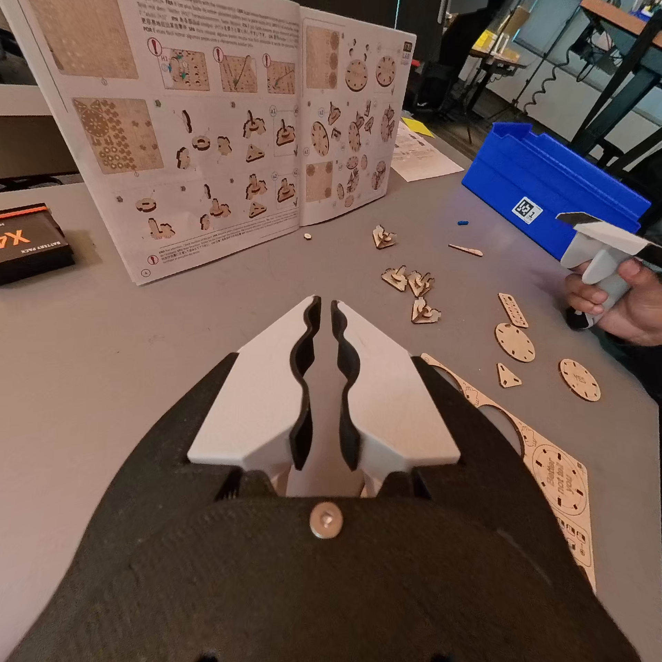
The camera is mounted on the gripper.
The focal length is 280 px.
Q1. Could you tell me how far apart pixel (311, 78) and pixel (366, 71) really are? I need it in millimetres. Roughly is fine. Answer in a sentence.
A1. The 3D distance between pixel (311, 78) and pixel (366, 71) comes to 79 millimeters.

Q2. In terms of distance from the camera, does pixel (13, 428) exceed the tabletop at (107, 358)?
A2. no

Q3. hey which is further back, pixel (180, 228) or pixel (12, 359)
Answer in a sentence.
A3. When pixel (180, 228) and pixel (12, 359) are compared by camera distance, the farther is pixel (180, 228).

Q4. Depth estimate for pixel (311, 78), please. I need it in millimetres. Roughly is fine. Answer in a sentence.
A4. From where the picture was taken, pixel (311, 78) is about 241 millimeters away.

